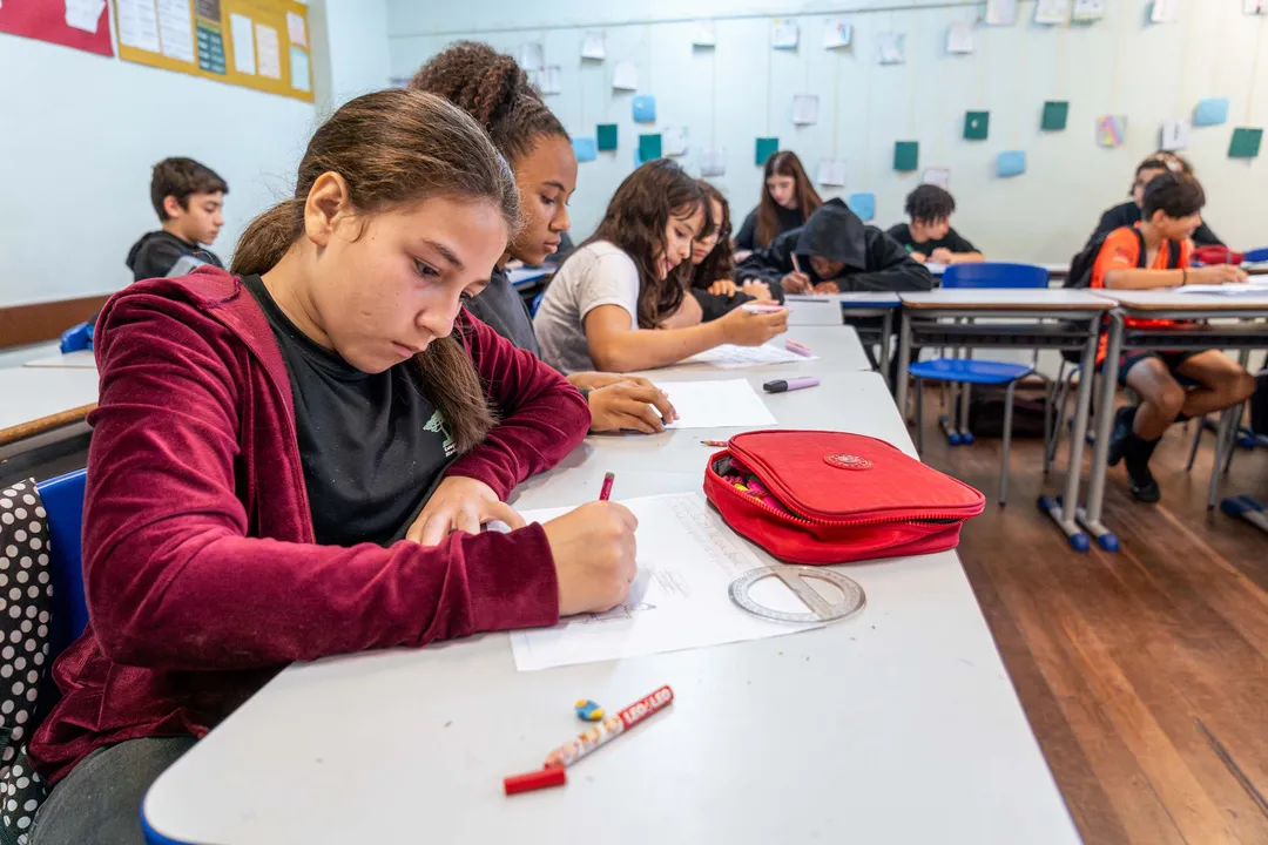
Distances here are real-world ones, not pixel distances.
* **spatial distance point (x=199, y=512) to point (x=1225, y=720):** 1.79 m.
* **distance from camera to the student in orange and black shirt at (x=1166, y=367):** 3.08 m.
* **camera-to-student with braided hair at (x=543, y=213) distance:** 1.53 m.
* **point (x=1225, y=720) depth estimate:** 1.84 m.
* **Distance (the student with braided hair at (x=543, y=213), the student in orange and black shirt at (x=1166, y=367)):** 2.30 m.
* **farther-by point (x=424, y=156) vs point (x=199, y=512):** 0.16 m.
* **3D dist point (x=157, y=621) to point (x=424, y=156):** 0.45 m.
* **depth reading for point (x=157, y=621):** 0.73 m.
